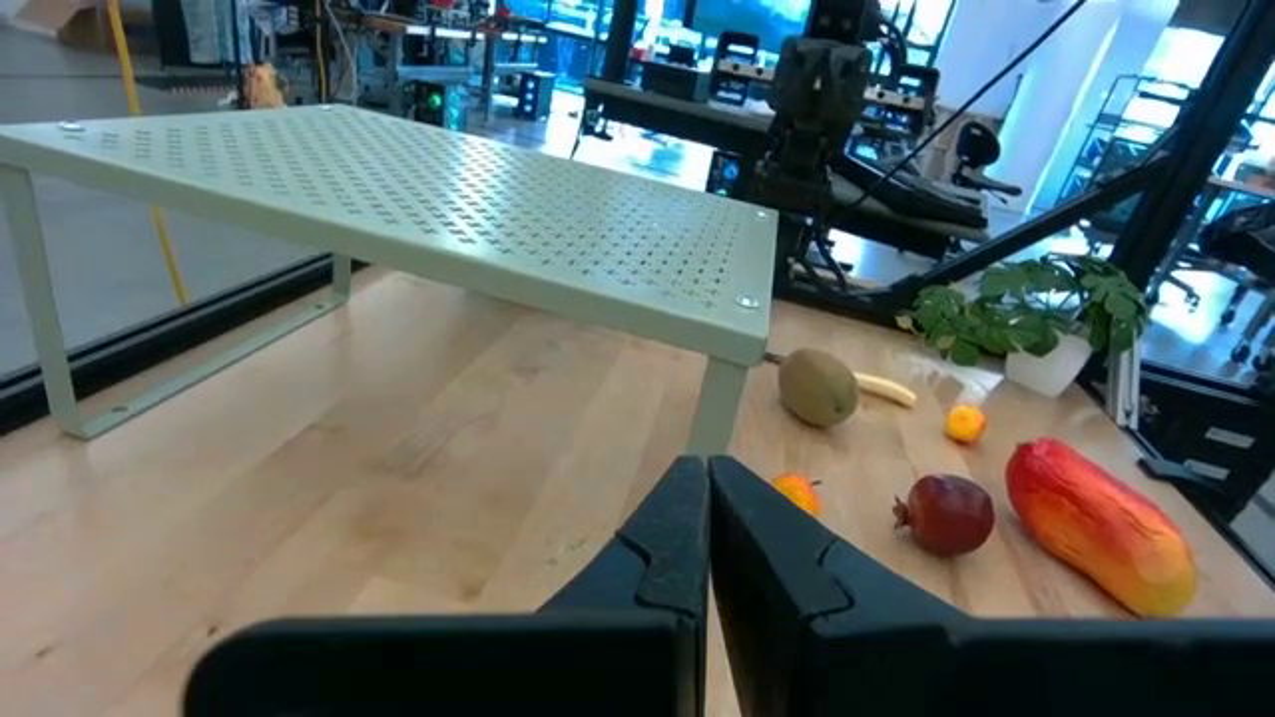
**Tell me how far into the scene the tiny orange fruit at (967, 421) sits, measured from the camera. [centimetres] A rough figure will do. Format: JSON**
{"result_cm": 50}

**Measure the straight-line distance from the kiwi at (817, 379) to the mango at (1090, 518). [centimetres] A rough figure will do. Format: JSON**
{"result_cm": 19}

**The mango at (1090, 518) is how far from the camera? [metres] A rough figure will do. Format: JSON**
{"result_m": 0.37}

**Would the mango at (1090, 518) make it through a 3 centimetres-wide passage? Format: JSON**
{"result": false}

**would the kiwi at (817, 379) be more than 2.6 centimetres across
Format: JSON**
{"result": true}

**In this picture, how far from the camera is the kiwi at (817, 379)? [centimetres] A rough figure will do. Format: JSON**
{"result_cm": 48}

